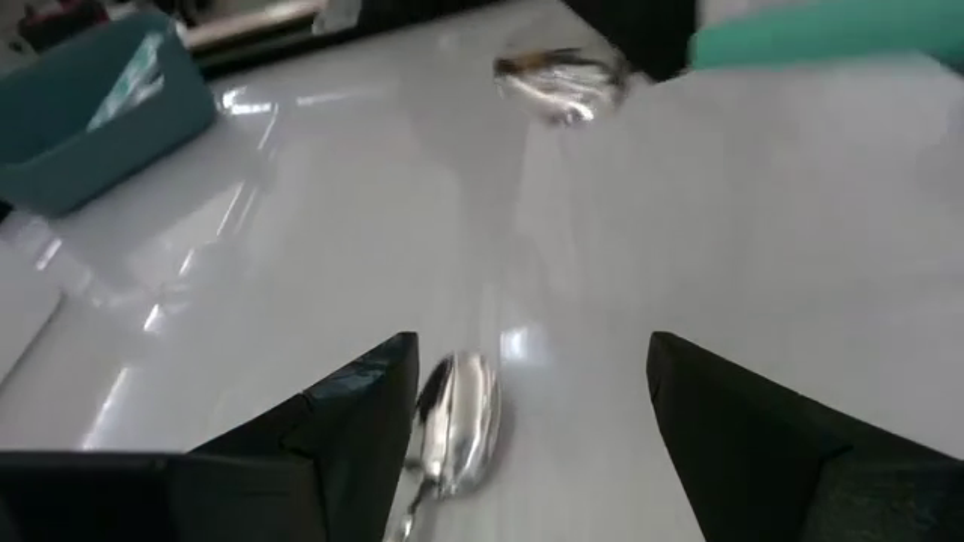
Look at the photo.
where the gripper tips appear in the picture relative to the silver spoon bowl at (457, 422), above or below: above
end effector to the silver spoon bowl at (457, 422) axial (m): 0.073
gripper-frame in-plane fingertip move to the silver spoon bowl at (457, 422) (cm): left 2.2 / down 7.1
